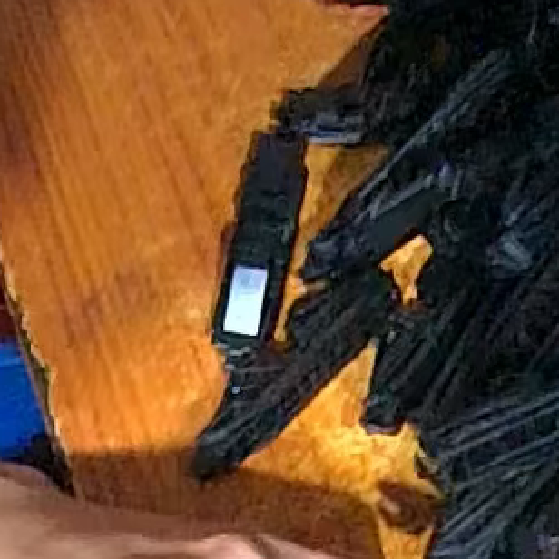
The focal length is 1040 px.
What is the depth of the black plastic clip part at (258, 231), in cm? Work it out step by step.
Endpoints: (279, 131), (227, 362)
Physical size ≈ 7.4 cm
Size in pixels = √((279 - 227)² + (362 - 131)²) = 237 px
Depth = focal length · physical size / size in pixels = 1040 · 7.4 / 237 = 32.5 cm
